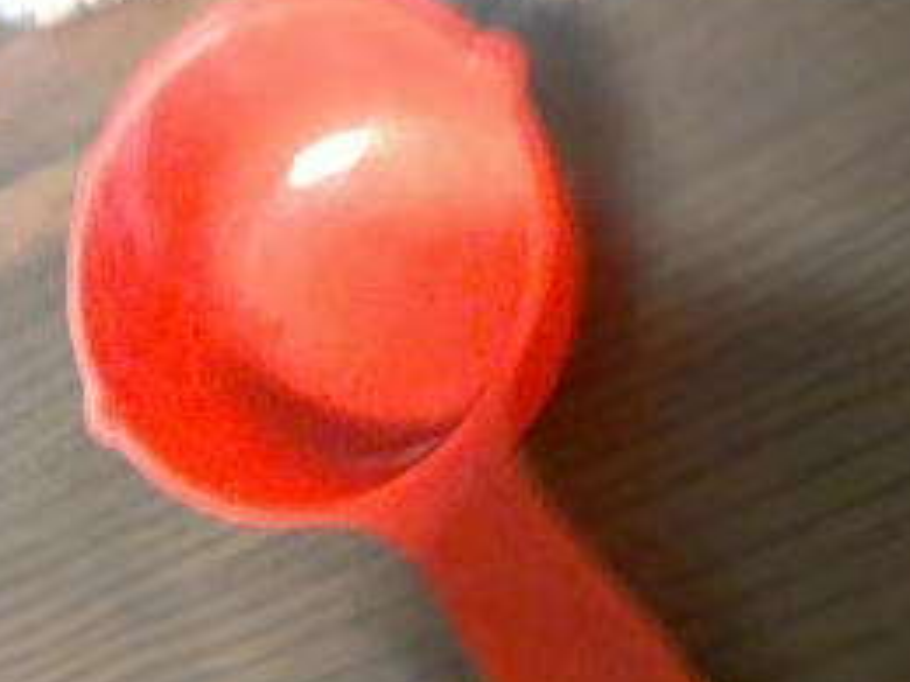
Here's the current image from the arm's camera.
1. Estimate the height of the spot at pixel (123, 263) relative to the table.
27 mm.
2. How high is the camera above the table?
141 mm.
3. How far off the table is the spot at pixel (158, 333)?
21 mm.
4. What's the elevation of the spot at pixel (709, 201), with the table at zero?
0 mm.
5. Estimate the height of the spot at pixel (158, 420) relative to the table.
23 mm.
